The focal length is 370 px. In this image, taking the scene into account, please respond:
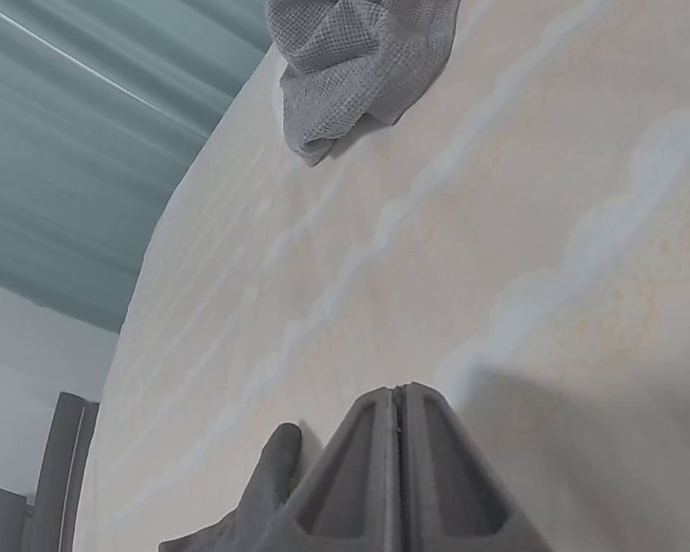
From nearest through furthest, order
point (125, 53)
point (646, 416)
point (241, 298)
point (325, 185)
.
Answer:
point (646, 416)
point (325, 185)
point (241, 298)
point (125, 53)

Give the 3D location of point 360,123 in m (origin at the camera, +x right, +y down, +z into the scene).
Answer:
(0.009, -0.099, 0.232)

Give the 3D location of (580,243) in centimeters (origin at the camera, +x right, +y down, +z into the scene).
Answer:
(6.5, -0.7, 9.2)

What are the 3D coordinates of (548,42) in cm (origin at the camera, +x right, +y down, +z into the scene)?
(8.3, -9.4, 12.1)

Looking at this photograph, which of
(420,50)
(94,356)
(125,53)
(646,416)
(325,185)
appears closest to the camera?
(646,416)

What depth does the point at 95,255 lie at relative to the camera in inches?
77.30

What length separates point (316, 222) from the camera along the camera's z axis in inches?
9.05

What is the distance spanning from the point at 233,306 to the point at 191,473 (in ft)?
0.418

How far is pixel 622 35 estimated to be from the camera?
0.301ft

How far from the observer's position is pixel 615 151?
88mm

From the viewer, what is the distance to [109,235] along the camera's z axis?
187.2 centimetres

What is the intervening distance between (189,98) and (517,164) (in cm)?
158.0

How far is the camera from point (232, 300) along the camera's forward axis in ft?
1.008

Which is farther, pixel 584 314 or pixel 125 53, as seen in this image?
pixel 125 53

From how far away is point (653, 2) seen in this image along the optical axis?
82 mm

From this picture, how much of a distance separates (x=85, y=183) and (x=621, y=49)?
207.7cm

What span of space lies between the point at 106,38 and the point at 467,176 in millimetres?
1632

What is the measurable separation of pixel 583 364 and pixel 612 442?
0.020 meters

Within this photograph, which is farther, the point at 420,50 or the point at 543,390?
the point at 420,50

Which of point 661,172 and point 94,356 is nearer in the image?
point 661,172

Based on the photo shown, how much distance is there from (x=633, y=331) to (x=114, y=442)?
699mm

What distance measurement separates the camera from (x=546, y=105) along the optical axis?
114 mm

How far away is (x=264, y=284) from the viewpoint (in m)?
0.261
